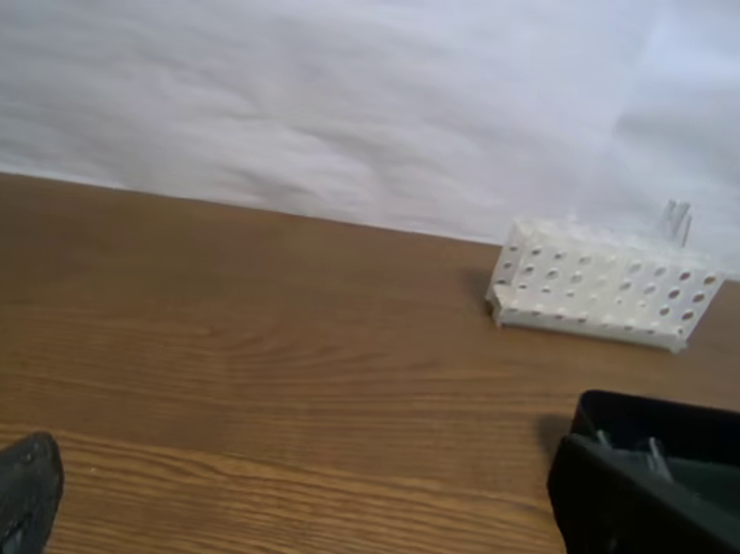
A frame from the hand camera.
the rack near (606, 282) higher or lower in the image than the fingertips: Higher
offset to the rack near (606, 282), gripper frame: Right: 10 inches, then down: 5 inches, then forward: 14 inches
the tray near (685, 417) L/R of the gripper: Right
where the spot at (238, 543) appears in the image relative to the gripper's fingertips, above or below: Below
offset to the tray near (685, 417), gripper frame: Right: 10 inches, then down: 6 inches, then forward: 8 inches
